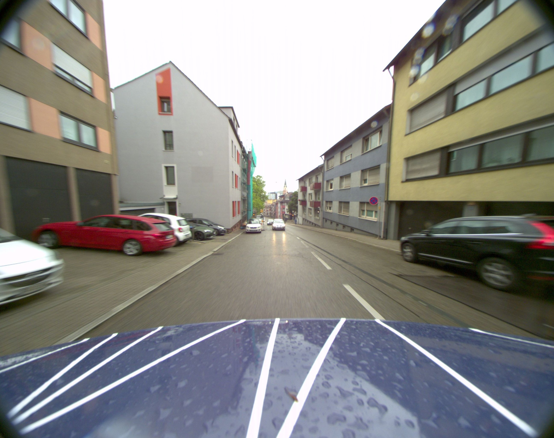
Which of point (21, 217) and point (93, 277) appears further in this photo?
point (21, 217)

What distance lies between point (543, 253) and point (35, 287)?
9.21 metres

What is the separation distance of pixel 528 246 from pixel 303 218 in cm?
4004

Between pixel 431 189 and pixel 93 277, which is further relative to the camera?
pixel 431 189

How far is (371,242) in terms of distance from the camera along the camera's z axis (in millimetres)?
13293

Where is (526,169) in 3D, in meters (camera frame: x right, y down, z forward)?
(7.92, -1.64, 6.21)

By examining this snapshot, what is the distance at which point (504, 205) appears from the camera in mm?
7168

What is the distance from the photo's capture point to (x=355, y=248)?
10506 mm

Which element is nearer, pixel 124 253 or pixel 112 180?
pixel 124 253

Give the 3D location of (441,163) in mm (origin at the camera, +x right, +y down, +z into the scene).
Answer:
(7901, -2782, 9415)

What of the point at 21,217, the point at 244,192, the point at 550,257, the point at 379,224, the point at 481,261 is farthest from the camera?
the point at 244,192

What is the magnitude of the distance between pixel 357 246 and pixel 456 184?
5.28 metres

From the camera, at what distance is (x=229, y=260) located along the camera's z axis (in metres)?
8.04

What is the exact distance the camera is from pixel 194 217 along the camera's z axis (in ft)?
61.8

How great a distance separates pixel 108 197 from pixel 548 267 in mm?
16364

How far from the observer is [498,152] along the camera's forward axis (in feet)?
24.9

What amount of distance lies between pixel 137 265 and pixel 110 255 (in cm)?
189

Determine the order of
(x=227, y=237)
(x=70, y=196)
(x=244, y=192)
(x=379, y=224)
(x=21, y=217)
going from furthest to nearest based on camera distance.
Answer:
(x=244, y=192)
(x=227, y=237)
(x=379, y=224)
(x=70, y=196)
(x=21, y=217)

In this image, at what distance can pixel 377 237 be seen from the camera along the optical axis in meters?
14.9

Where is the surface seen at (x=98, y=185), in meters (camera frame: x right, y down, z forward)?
(-9.55, -1.89, 10.35)

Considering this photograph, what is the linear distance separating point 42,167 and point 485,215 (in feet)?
58.5

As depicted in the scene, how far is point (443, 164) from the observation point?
368 inches

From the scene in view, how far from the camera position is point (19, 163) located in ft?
22.7
